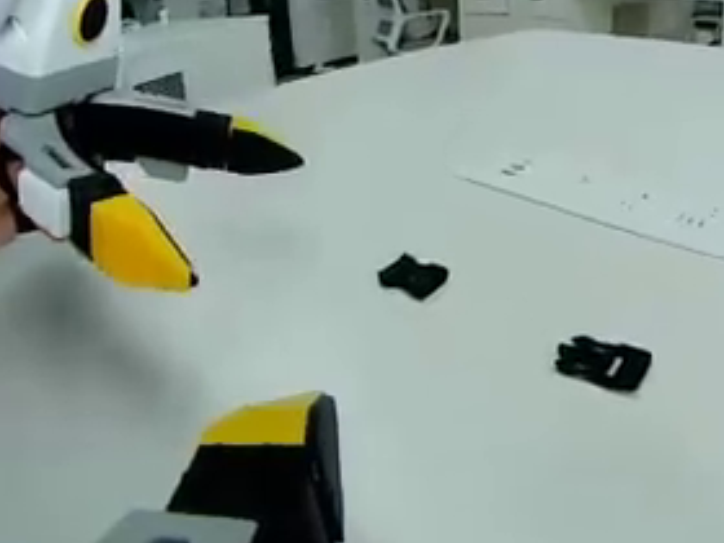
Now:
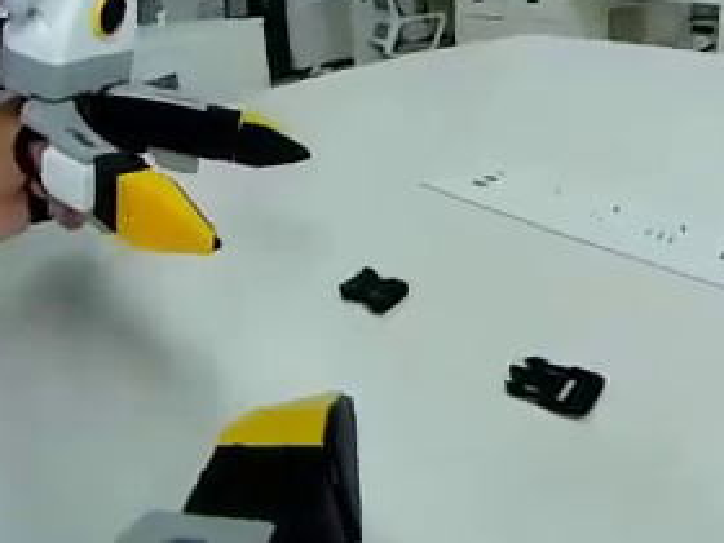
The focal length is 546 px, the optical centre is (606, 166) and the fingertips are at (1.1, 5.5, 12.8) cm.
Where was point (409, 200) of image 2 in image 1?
[439, 190]
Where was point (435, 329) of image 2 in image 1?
[478, 313]
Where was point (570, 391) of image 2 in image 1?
[618, 368]
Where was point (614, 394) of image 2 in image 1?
[655, 372]
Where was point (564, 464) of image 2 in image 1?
[586, 452]
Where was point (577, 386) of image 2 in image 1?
[624, 363]
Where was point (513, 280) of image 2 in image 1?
[551, 264]
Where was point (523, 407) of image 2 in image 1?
[571, 385]
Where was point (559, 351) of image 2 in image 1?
[605, 330]
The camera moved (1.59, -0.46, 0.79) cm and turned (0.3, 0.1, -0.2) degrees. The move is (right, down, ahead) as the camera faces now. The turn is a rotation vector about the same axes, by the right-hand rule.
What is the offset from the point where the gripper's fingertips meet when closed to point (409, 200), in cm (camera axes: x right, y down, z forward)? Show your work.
Same point in image 1: (439, 190)
Lens distortion: too large to triangulate
Estimated depth ≈ 32.0 cm
Right of the camera ≈ -12.1 cm
Down from the camera ≈ 2.1 cm
From the fingertips = (right, down, depth) - fingertips = (-12.1, 2.1, 32.0) - (1.1, 5.5, 12.8) = (-13.2, -3.4, 19.2) cm
Between the fingers? no
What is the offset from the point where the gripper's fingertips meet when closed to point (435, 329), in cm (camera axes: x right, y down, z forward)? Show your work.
Same point in image 1: (478, 313)
Lens distortion: too large to triangulate
Estimated depth ≈ 20.7 cm
Right of the camera ≈ -6.9 cm
Down from the camera ≈ 6.6 cm
From the fingertips = (right, down, depth) - fingertips = (-6.9, 6.6, 20.7) - (1.1, 5.5, 12.8) = (-8.0, 1.1, 7.9) cm
Between the fingers? no
